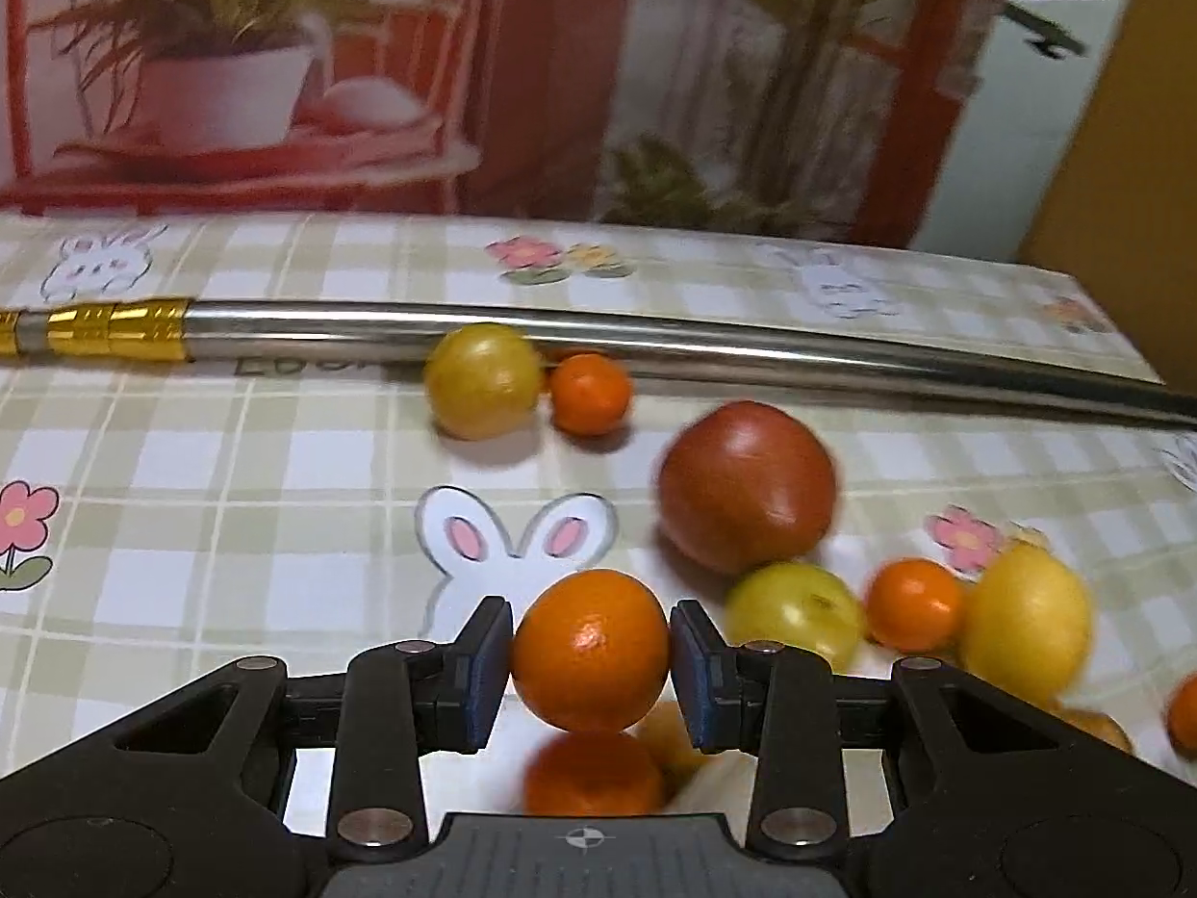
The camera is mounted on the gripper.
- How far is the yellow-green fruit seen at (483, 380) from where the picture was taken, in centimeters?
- 27.2 cm
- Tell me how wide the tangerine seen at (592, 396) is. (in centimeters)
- 3.5 cm
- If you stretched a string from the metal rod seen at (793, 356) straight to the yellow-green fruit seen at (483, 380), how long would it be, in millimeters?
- 155 mm
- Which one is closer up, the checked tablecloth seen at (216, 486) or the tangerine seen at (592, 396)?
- the checked tablecloth
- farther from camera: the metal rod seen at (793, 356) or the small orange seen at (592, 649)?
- the metal rod
